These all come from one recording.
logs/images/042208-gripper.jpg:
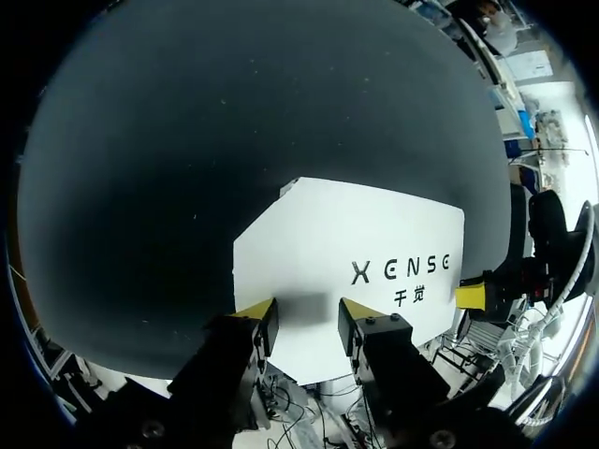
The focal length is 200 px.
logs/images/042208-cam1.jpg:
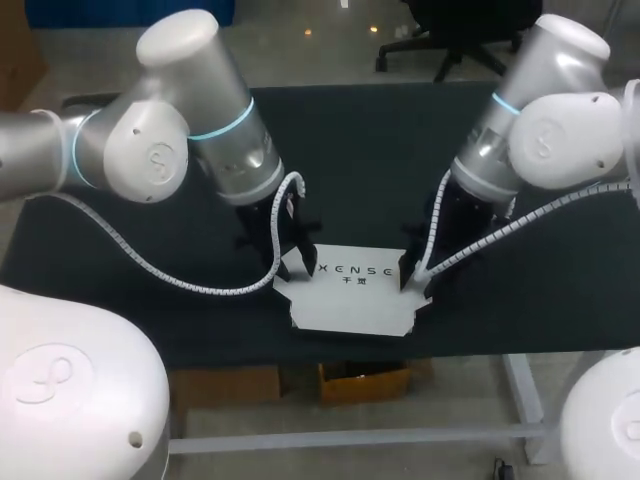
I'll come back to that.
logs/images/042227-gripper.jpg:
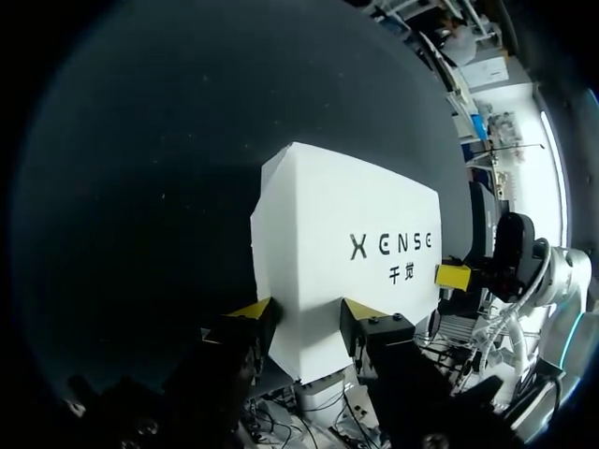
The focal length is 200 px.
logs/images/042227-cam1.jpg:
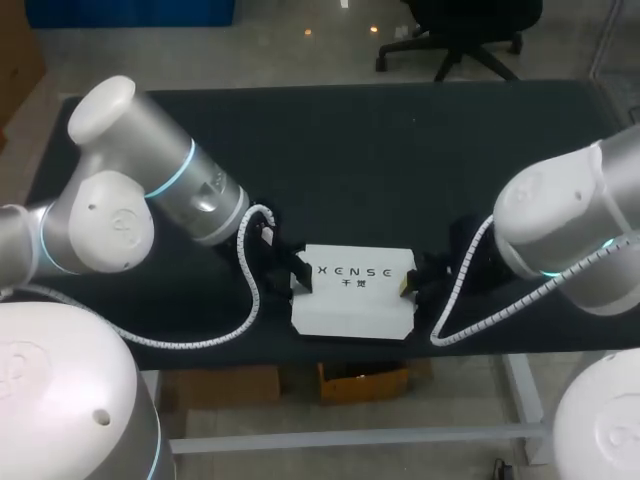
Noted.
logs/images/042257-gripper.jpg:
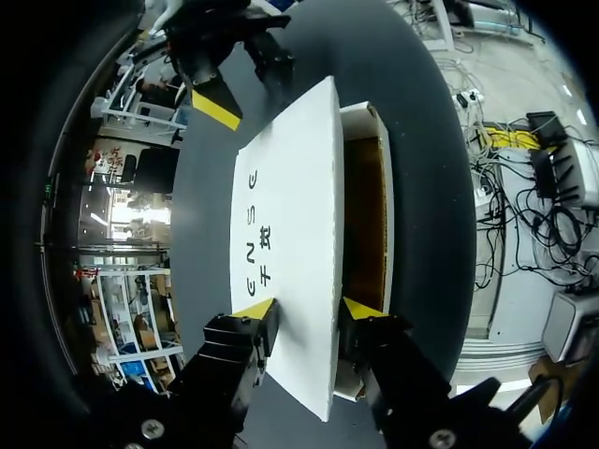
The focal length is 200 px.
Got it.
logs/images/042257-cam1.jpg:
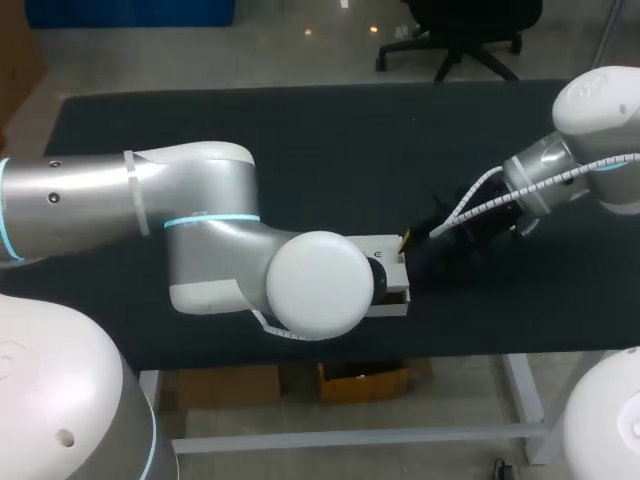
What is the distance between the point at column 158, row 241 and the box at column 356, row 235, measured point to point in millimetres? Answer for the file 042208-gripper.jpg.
152mm
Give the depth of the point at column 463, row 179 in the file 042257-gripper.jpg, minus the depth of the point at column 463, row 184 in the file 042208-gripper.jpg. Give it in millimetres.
-133mm
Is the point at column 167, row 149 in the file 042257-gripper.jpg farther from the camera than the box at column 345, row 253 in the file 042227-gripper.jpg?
yep
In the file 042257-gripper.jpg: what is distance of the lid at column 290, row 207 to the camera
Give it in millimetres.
116mm
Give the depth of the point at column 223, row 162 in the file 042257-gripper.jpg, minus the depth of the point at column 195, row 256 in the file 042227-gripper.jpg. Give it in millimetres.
198mm
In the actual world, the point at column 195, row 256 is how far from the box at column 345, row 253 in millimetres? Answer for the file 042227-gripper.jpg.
93mm
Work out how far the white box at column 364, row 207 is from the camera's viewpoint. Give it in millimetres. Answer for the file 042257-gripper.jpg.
139mm
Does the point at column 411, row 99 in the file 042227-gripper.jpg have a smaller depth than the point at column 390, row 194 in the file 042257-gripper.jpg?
nope
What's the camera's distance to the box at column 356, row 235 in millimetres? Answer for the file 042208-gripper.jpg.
131mm
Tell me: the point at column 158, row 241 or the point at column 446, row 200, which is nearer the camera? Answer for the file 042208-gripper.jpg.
the point at column 158, row 241
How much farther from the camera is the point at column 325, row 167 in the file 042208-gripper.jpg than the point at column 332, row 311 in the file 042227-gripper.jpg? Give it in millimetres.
53mm
